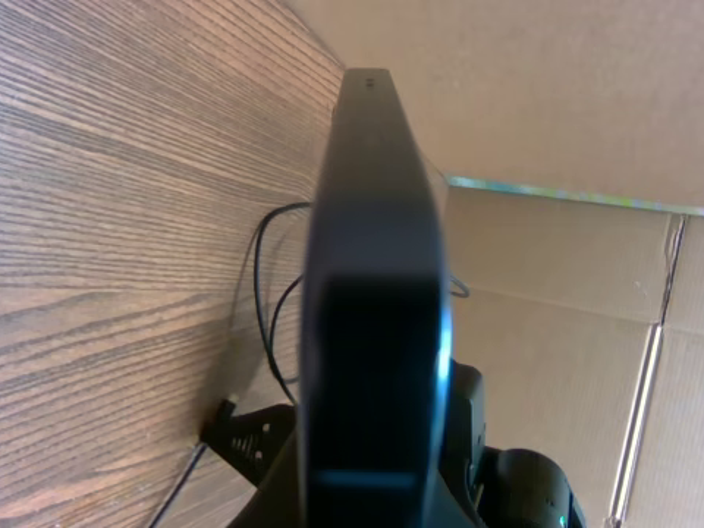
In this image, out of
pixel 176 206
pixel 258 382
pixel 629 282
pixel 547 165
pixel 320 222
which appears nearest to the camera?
pixel 320 222

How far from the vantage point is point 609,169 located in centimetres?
75.8

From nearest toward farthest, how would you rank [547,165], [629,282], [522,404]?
[547,165] < [629,282] < [522,404]

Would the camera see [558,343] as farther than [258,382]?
Yes

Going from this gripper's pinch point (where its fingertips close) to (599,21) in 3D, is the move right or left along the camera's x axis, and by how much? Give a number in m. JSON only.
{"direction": "right", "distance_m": 0.191}

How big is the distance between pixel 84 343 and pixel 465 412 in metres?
0.236

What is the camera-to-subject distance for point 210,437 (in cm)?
40.4

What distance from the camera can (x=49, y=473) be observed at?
0.898 ft

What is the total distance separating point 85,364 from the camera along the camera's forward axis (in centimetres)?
28.5

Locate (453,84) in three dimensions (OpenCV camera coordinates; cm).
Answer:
(11.3, -19.9, 53.3)

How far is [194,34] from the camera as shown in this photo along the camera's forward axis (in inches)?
12.54

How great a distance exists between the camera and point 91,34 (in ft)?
0.828

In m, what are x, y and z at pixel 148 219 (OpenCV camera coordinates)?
(-0.135, -0.030, 0.310)

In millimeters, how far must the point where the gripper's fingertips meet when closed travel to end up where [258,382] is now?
396

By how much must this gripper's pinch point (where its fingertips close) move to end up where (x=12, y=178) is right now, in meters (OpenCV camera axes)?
(-0.164, -0.076, 0.133)

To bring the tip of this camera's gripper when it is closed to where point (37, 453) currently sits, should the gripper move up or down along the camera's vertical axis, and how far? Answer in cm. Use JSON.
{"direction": "down", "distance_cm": 7.5}

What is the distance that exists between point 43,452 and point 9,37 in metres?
0.223

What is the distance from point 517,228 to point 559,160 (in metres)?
0.259

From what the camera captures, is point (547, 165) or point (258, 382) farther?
point (547, 165)

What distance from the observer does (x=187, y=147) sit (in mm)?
331

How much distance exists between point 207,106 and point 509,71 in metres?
0.303

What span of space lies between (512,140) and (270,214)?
1.392ft

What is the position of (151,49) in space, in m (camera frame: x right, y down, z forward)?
(-0.124, -0.133, 0.290)

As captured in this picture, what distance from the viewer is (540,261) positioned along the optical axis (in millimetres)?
982

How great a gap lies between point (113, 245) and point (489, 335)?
0.859m

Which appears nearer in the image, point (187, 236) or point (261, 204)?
point (187, 236)

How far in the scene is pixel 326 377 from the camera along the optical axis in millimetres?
52
